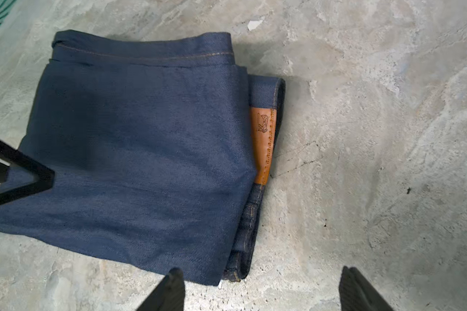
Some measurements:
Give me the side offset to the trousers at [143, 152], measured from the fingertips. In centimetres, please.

left by 12.5

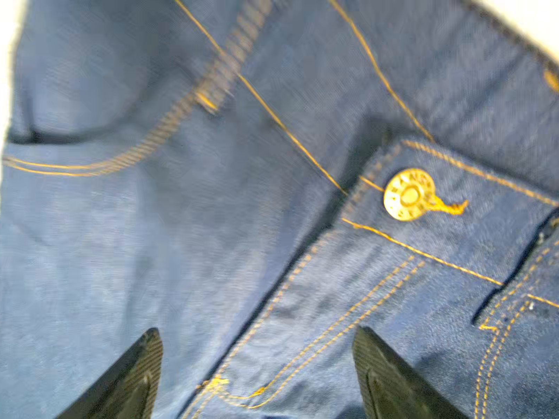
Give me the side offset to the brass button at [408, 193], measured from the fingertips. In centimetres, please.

right by 7.0

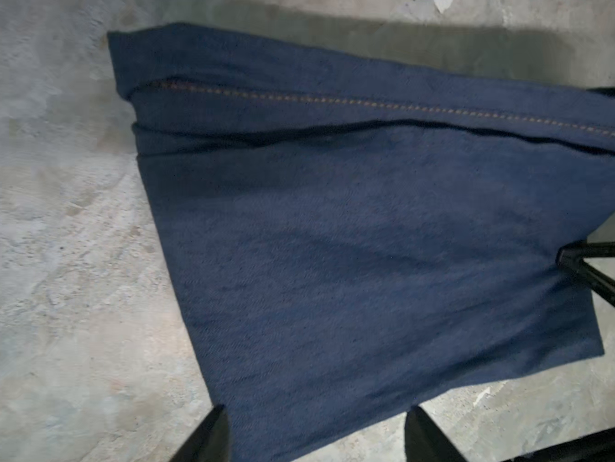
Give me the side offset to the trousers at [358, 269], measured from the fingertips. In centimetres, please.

right by 2.8

